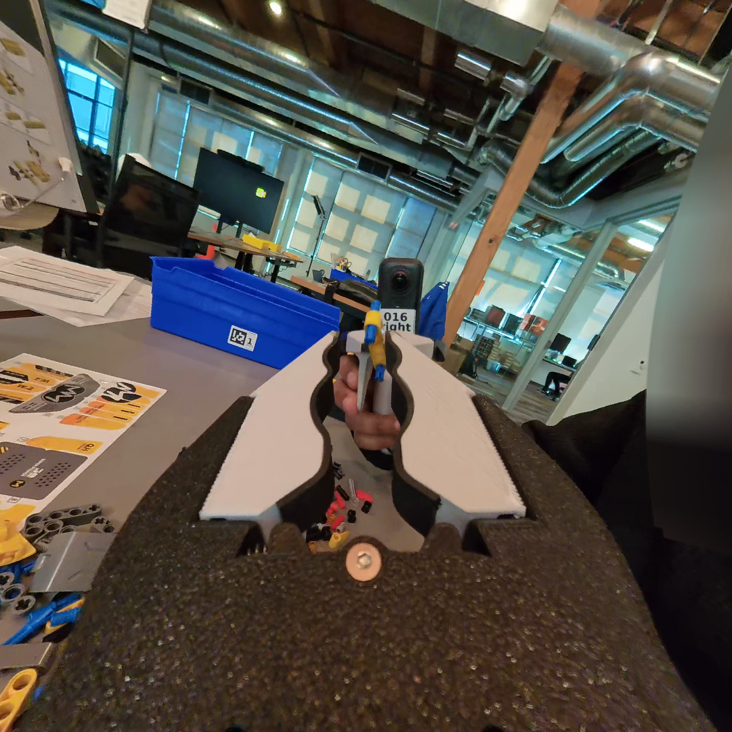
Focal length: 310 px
What's the camera depth reading for the point at 236,418?
A) 9 cm
B) 12 cm
C) 25 cm
D) 18 cm
A
What is the depth value of the grey table at 166,360?
A) 18 cm
B) 181 cm
C) 39 cm
D) 84 cm
C
Check whether the point at 629,435 lies at a greater depth than the point at 423,162.
A) No
B) Yes
A
Tell me the distance between the camera and the blue bin at 222,301.
A) 45 cm
B) 24 cm
C) 13 cm
A
